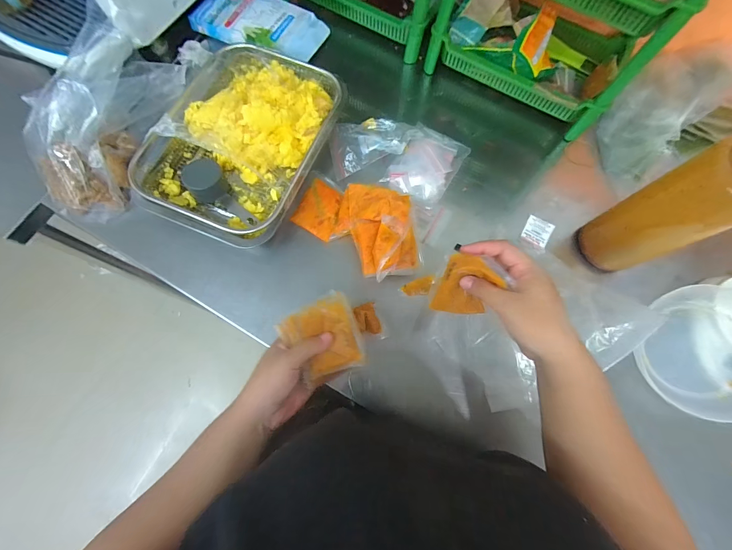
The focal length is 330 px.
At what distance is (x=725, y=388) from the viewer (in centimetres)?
42.1

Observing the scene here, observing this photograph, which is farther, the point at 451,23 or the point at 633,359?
the point at 451,23

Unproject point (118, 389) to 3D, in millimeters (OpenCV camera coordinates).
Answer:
(-984, 457, 1304)

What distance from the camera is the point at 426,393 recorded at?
0.437 meters

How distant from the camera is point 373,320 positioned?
0.422 meters

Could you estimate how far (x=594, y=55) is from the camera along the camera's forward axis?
1.848ft

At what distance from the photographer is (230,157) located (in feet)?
1.610

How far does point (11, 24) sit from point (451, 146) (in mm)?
665

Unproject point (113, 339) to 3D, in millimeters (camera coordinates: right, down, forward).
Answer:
(-963, 245, 1251)

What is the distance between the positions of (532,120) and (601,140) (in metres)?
0.112

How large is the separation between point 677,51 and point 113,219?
35.94 inches

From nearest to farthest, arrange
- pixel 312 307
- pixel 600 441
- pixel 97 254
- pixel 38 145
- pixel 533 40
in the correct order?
1. pixel 600 441
2. pixel 312 307
3. pixel 38 145
4. pixel 533 40
5. pixel 97 254

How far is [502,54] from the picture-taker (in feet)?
1.638

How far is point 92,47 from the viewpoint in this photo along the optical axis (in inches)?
17.35

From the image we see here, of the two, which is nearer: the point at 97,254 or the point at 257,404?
the point at 257,404

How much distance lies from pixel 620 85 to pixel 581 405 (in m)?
0.442

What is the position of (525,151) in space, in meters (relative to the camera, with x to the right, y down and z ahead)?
(0.308, -0.238, 0.631)

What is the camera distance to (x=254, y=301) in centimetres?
45.1

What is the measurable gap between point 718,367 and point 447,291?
415mm

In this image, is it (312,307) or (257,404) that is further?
(312,307)

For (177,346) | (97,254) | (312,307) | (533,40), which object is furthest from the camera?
(177,346)

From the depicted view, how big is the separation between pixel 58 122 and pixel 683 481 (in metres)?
0.914

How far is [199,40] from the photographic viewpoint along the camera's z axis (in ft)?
1.917
